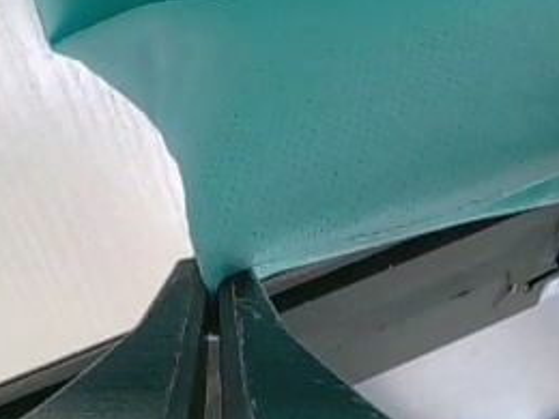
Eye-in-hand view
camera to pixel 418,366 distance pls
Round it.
58 cm, roughly.

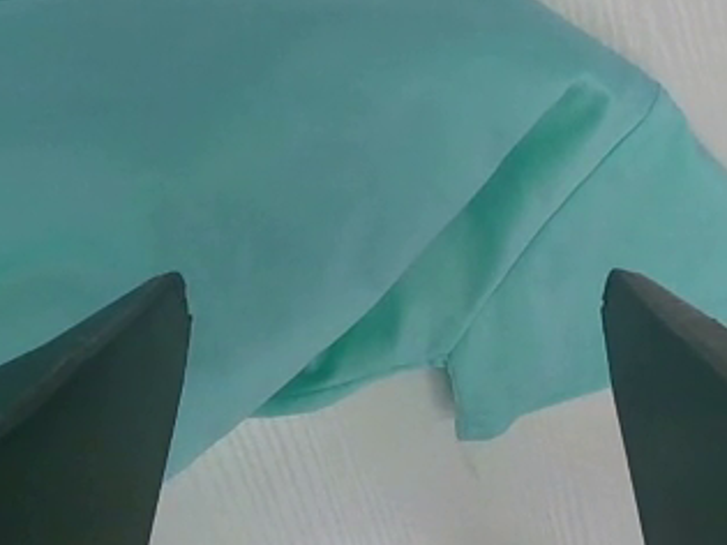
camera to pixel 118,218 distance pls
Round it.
28 cm, roughly.

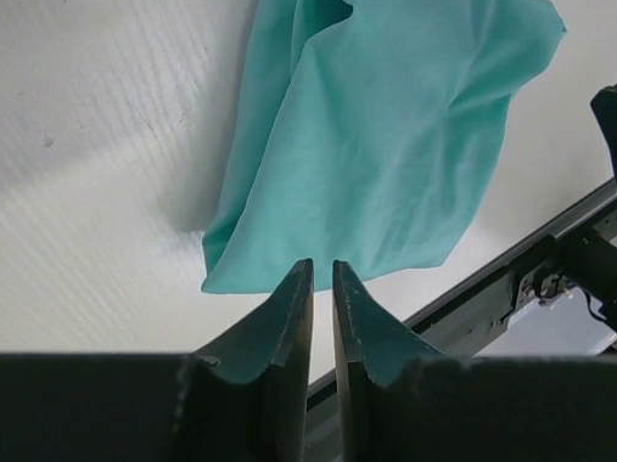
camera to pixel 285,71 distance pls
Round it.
21 cm, roughly.

